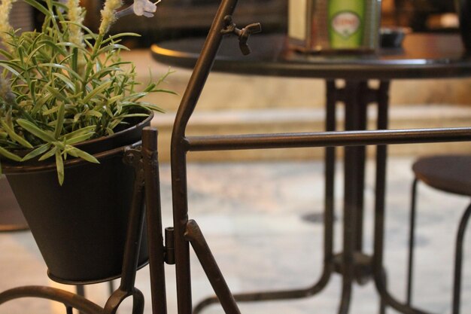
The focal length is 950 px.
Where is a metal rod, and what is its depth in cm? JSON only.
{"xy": [133, 237], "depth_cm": 93.9}
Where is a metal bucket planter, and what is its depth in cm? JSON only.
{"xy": [80, 210], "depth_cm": 93.8}
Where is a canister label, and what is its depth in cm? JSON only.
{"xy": [346, 23], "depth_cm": 167.2}
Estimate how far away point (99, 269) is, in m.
0.972
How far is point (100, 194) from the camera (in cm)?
93.9
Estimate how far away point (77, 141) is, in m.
0.910
